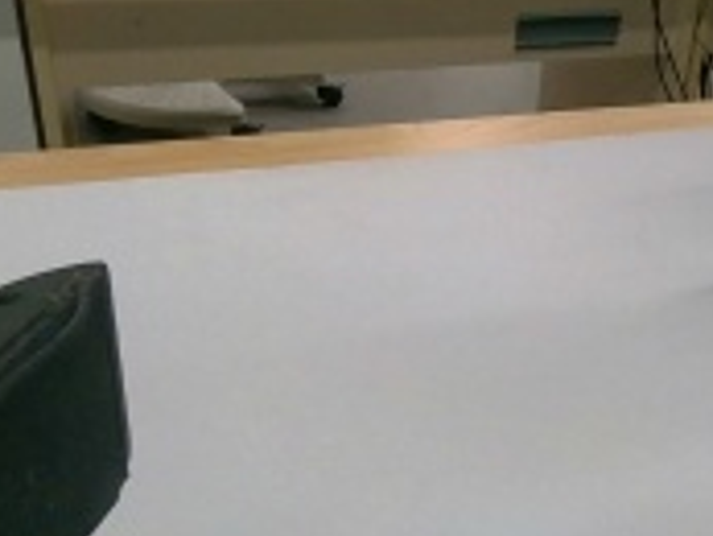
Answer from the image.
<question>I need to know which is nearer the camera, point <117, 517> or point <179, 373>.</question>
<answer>Point <117, 517>.</answer>
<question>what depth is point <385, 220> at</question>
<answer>39.5 cm.</answer>
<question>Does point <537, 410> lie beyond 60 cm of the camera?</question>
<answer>Nope.</answer>
